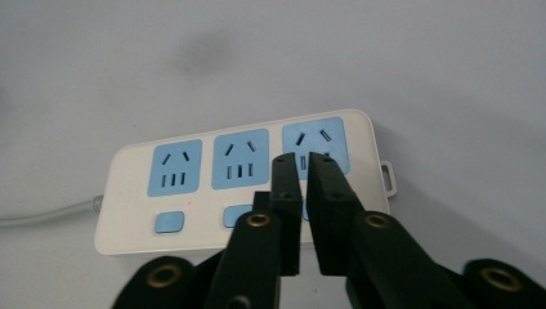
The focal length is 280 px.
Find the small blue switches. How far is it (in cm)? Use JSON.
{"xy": [170, 223], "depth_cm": 15.4}
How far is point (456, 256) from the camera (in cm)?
13.9
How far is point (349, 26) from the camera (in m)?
0.208
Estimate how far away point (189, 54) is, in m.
0.248
